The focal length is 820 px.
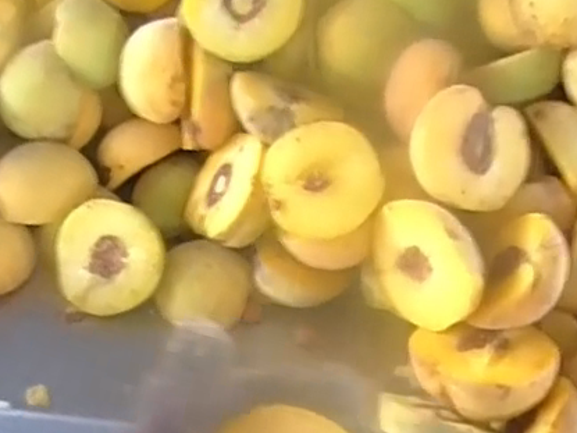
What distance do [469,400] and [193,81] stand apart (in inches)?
9.91

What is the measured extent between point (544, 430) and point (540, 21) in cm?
22.6

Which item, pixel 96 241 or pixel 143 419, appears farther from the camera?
pixel 96 241

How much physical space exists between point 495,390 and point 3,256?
30.6 cm

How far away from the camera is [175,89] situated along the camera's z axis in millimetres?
516

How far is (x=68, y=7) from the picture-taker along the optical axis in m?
0.52

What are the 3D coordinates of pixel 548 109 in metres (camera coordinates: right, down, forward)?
(0.154, -0.064, 0.492)

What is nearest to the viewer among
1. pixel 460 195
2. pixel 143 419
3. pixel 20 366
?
pixel 143 419

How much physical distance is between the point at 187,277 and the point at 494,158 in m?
0.20

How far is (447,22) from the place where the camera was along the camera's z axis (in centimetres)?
52.1

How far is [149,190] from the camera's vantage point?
1.786 ft

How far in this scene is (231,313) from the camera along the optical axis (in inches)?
20.11

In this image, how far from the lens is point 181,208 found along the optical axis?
53.7cm

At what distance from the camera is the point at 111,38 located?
53.5cm

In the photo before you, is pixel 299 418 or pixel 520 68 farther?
pixel 520 68

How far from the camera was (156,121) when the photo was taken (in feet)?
1.74

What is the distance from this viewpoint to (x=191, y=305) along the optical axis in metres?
0.50

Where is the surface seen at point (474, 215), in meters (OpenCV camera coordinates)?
(0.102, -0.001, 0.455)

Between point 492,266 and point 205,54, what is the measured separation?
21.4cm

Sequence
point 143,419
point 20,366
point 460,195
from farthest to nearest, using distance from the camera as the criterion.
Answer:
1. point 20,366
2. point 460,195
3. point 143,419

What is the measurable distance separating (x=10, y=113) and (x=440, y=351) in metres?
0.31

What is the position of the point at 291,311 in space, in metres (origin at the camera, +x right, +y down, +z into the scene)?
(0.002, 0.060, 0.516)
